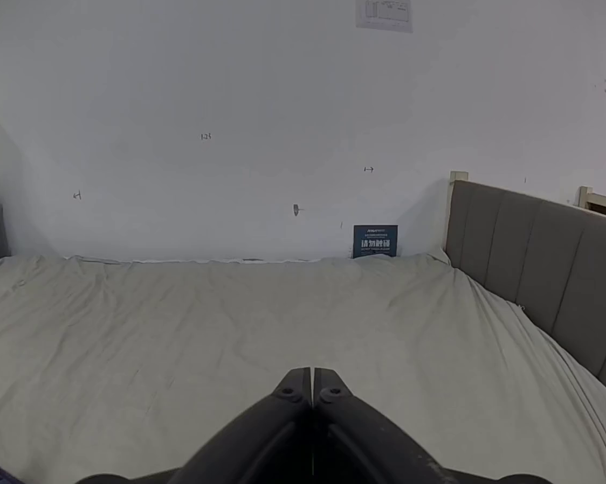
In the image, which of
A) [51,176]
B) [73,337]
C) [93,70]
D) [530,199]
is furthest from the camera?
[51,176]

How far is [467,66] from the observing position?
0.979 m

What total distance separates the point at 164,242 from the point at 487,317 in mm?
1144

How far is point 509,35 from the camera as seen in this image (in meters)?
0.926

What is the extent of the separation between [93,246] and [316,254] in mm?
991

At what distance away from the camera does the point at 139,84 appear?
38.98 inches

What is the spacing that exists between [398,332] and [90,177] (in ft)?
4.216

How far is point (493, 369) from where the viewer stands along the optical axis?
1.499 feet

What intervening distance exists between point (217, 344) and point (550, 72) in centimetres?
169.5

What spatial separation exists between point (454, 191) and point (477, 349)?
2.208ft

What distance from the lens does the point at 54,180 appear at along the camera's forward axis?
42.44 inches

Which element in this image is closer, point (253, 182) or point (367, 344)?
point (367, 344)

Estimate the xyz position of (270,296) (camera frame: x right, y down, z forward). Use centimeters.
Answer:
(-8.7, 14.6, 81.3)

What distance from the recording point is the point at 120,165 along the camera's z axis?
42.36 inches

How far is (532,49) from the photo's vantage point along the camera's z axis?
93.5 cm

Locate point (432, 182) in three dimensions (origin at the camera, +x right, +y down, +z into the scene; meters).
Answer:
(0.504, -0.233, 1.114)

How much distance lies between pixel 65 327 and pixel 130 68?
0.980 metres

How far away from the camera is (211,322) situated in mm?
676

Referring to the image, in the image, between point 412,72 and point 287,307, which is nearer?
point 287,307

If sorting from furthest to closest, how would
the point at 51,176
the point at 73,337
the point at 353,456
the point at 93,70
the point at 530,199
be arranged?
the point at 51,176, the point at 93,70, the point at 530,199, the point at 73,337, the point at 353,456

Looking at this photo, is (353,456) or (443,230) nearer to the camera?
(353,456)

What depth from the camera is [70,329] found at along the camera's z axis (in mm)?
586

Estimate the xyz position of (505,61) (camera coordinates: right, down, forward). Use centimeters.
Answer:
(85.4, -77.7, 96.2)
